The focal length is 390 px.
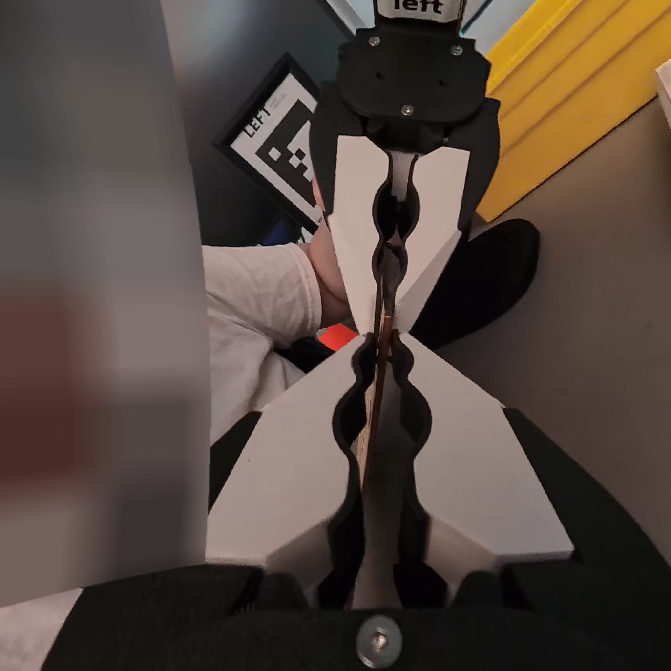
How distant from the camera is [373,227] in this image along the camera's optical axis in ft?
0.593

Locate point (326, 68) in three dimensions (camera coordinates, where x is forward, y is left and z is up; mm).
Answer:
(1328, 13, 831)

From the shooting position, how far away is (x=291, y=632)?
49mm

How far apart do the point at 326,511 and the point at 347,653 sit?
0.025 metres

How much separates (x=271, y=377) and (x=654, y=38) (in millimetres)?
439

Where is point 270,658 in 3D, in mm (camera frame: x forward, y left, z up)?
(47, 8, -40)

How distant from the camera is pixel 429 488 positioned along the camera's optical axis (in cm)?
7.2

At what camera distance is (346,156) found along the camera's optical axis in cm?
19.2

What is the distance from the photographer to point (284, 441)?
8.7cm

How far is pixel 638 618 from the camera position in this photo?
4.7 centimetres

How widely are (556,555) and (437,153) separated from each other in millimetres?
179

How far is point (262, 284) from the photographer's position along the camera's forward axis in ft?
1.474

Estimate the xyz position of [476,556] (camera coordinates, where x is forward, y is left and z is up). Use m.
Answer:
(0.059, -0.023, -0.037)

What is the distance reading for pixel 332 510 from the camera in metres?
0.069

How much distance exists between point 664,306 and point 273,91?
87.0 cm

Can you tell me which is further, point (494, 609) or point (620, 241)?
point (620, 241)

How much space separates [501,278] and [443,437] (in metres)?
0.264

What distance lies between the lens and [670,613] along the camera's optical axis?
0.047 metres
